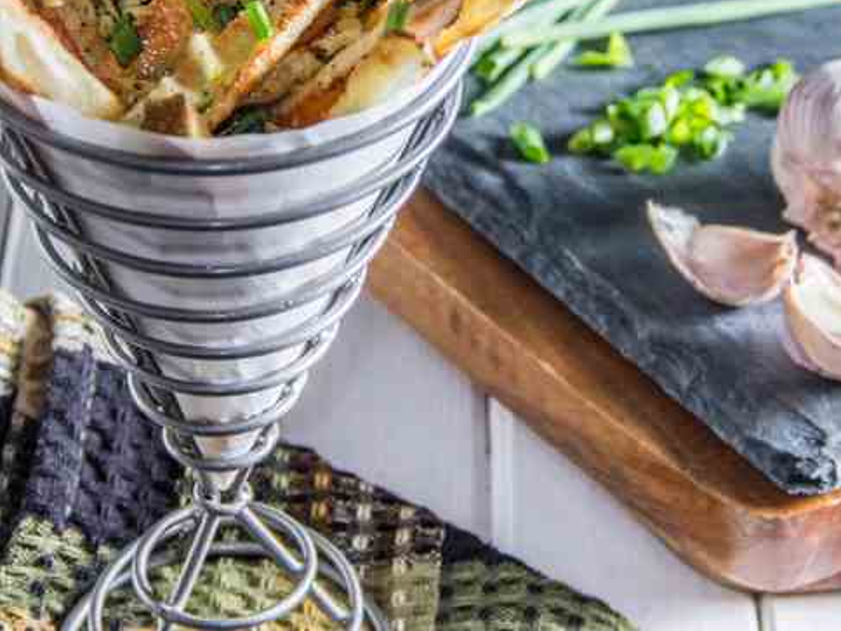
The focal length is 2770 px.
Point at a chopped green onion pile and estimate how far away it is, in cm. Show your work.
Position in the image: (683, 115)
Edges: (572, 152), (796, 75)
Size in pixels = sqrt((796 - 572)**2 + (152 - 75)**2) = 237 px
True size ~ 6.5 cm
Distance = focal length * true size / size in pixels = 2770 * 6.5 / 237 = 76.0 cm
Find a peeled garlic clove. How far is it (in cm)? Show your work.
Position in the image: (725, 256)
Edges: (650, 225), (786, 280)
Size in pixels = sqrt((786 - 650)**2 + (280 - 225)**2) = 147 px
True size ~ 3.7 cm
Distance = focal length * true size / size in pixels = 2770 * 3.7 / 147 = 69.7 cm
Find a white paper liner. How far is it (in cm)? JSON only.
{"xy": [219, 192], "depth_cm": 50.4}
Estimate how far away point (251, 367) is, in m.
0.56
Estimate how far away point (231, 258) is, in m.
0.52
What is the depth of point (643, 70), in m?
0.79
